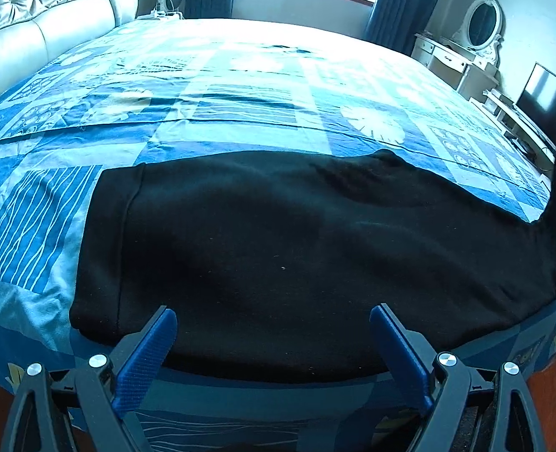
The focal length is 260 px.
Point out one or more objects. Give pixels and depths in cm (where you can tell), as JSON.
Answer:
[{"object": "TV", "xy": [548, 102]}, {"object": "oval mirror", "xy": [477, 26]}, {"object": "padded cream headboard", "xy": [24, 42]}, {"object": "bed", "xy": [232, 106], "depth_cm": 34.9}]

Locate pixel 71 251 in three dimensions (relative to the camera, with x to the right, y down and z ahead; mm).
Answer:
(-176, 20, 167)

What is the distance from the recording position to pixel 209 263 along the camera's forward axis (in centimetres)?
15.7

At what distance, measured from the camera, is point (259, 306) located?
0.148 meters

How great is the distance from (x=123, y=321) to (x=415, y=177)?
327mm

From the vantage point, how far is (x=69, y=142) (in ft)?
0.858

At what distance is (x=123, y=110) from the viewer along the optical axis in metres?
0.322

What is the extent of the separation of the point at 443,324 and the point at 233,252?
0.549 feet

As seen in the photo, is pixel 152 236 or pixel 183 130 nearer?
pixel 152 236

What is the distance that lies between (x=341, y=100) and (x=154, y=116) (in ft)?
1.074

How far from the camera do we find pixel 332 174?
0.782 feet

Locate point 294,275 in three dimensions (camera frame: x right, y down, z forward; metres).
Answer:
(0.011, 0.031, 0.163)

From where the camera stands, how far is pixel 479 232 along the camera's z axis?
243mm

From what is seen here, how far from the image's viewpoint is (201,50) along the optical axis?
571mm

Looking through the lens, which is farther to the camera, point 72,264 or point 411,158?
point 411,158

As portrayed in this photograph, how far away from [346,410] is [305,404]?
0.128ft

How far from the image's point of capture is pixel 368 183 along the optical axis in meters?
0.250

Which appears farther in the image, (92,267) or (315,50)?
(315,50)
